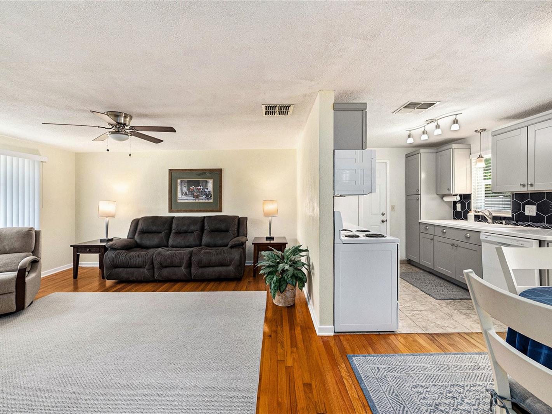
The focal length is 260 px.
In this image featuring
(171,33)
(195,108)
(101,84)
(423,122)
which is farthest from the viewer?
(423,122)

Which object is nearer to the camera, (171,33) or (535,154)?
(171,33)

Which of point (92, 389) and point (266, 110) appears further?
point (266, 110)

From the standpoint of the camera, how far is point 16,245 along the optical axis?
10.8ft

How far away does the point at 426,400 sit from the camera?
165cm

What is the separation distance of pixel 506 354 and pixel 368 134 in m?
3.84

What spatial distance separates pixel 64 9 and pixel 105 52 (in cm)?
39

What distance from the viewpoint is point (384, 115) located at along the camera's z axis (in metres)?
3.21

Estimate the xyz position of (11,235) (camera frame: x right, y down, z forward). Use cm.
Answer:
(-345, 38, 330)

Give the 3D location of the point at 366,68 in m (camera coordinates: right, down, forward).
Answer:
(0.72, -1.10, 2.04)

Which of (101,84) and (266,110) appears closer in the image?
(101,84)

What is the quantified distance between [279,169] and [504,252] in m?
4.13

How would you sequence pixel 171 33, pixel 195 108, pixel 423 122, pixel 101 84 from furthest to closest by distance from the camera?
pixel 423 122 → pixel 195 108 → pixel 101 84 → pixel 171 33

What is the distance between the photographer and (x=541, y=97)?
2690mm

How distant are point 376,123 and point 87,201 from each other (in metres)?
5.78

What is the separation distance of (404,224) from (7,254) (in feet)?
21.2

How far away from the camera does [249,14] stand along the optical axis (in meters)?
1.45

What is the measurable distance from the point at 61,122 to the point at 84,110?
78cm

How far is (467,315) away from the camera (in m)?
2.89

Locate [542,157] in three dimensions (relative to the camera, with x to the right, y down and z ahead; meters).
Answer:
(3.00, -0.56, 2.91)

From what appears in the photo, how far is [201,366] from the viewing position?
1.99 m

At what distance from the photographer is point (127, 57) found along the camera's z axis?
73.1 inches

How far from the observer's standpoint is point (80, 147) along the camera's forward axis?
15.8 feet
